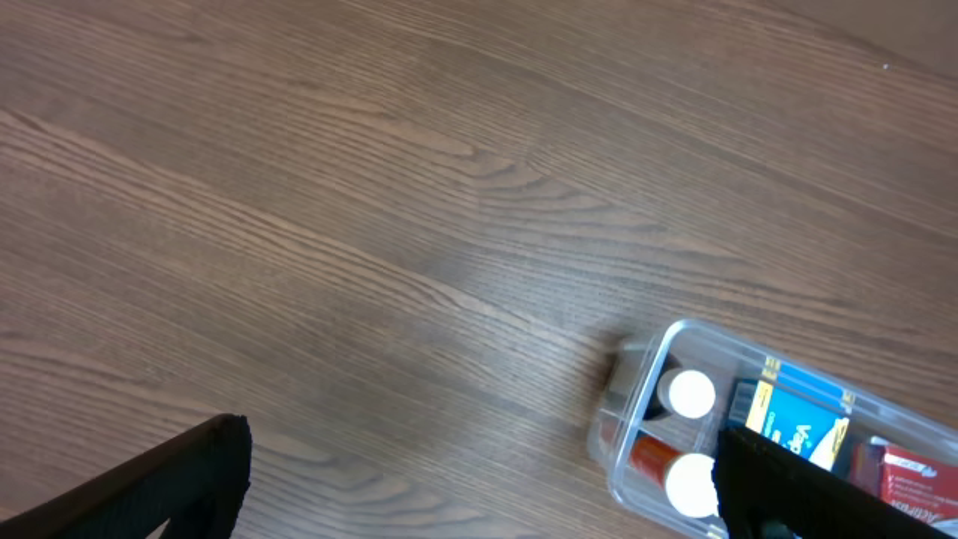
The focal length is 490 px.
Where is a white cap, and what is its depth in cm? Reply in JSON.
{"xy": [686, 388], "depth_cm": 30.2}
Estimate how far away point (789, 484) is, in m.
0.07
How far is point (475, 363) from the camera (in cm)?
40.8
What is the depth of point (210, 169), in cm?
41.1
